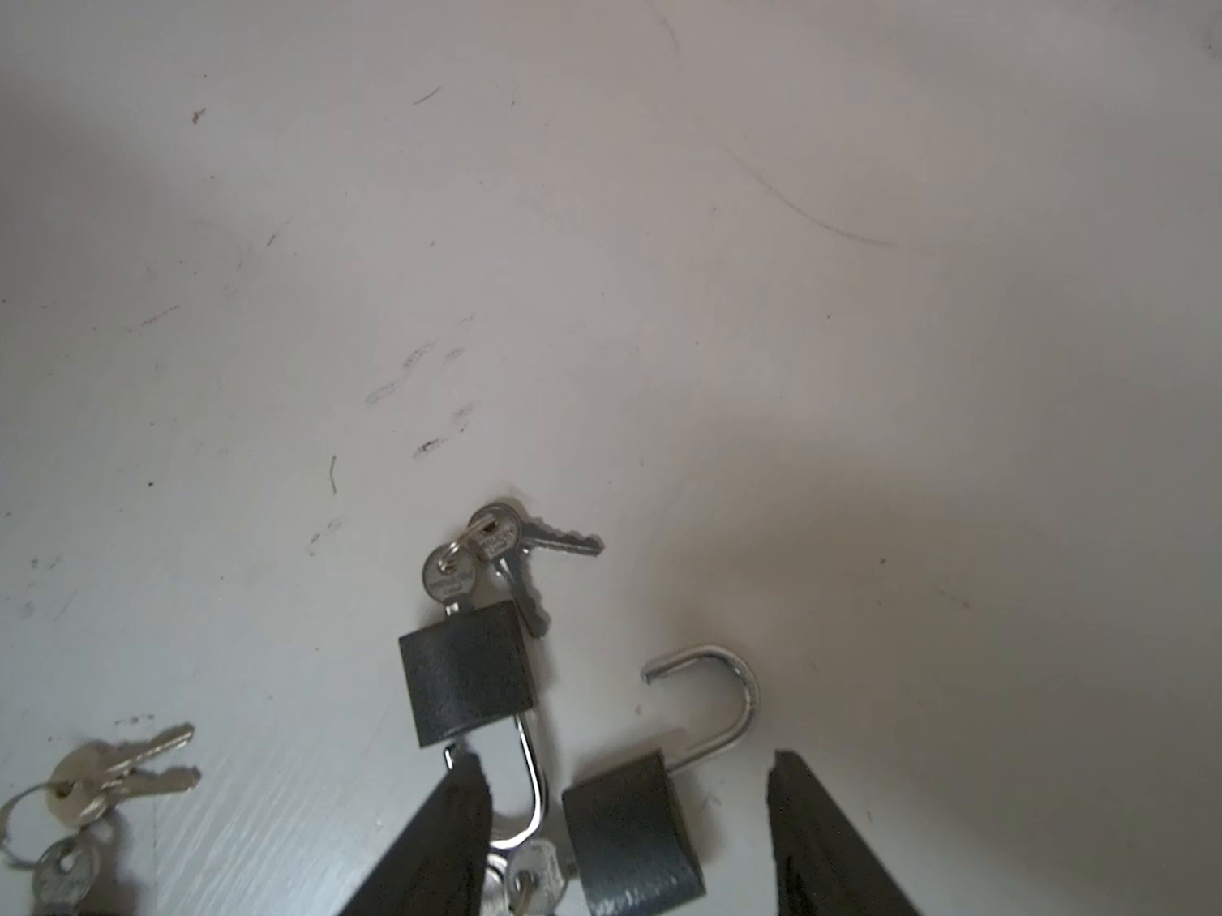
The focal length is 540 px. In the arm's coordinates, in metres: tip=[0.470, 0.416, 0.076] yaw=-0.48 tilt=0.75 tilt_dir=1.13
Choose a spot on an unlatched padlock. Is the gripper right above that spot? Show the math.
Unlatched padlock: at (628, 849)
Going straight down, the gripper lands at: (634, 728)
Error right in the image ≈ -0.001 m
Error up in the image ≈ -0.026 m
Image right, in the arm's axes = (cos(yaw), sin(yaw)) = (cos(-0.48), sin(-0.48)) = (0.887, -0.462)
Image up, in the arm's axes = (-sin(yaw), cos(yaw)) = (0.462, 0.887)
Move = error right * image right + error up * image up = -0.001 * (0.887, -0.462) + (-0.026) * (0.462, 0.887) = (-0.013, -0.023) m
Goal = tip + move = (0.470, 0.416) + (-0.013, -0.023) = (0.457, 0.393) m
Length of the move = sqrt((-0.013)^2 + (-0.023)^2) = 0.026 m
Lined up (within 0.02 m)? 0.026 >= 0.02, so no
